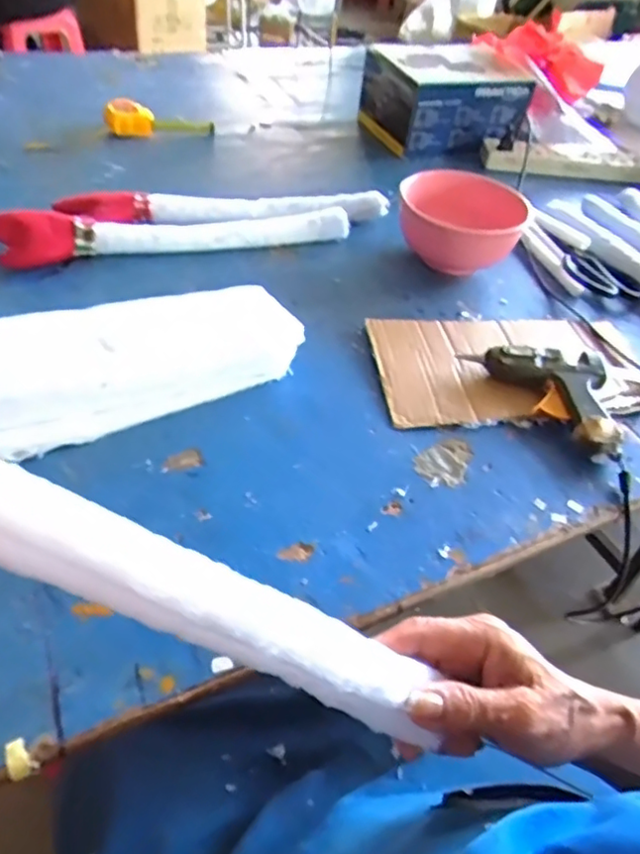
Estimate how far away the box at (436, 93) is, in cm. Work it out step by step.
Opposite edges: (359, 99), (531, 99)
True span: about 28.1 cm
Span in pixels = 531 - 359 = 172 px
Focal length: about 610 px
Distance = focal length * true span / span in pixels = 610 * 28.1 / 172 = 99.7 cm
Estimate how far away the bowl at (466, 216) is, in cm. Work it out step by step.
Opposite edges: (400, 218), (532, 218)
True span: about 15.8 cm
Span in pixels = 532 - 400 = 132 px
Distance = focal length * true span / span in pixels = 610 * 15.8 / 132 = 73.0 cm
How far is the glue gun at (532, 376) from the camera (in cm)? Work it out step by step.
Opposite edges: (466, 354), (613, 455)
True span: about 16.3 cm
Span in pixels = sqrt((613 - 466)^2 + (455 - 354)^2) = 178 px
Distance = focal length * true span / span in pixels = 610 * 16.3 / 178 = 55.9 cm
